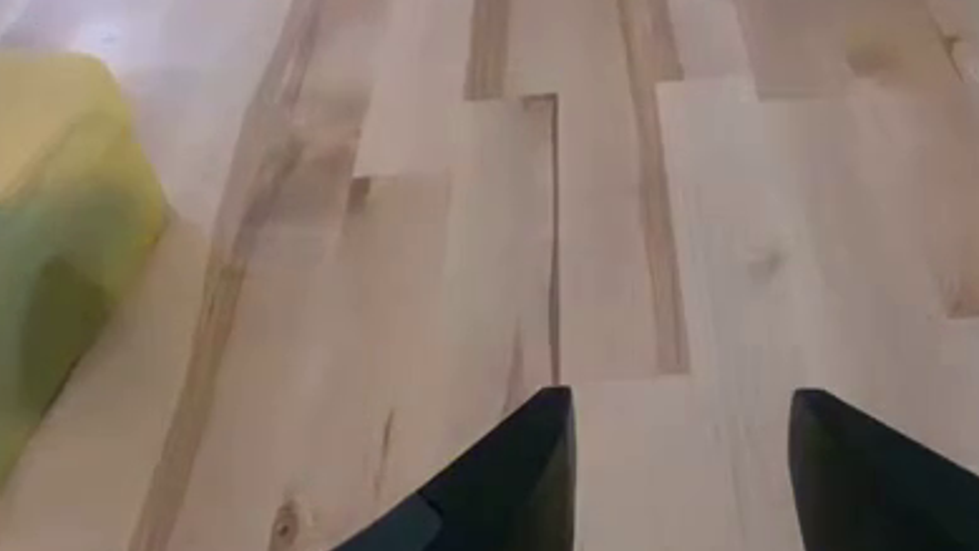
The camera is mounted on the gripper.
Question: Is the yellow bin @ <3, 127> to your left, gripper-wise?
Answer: yes

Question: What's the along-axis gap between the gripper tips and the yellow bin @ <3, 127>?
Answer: Roughly 23.1 centimetres ahead of the tips.

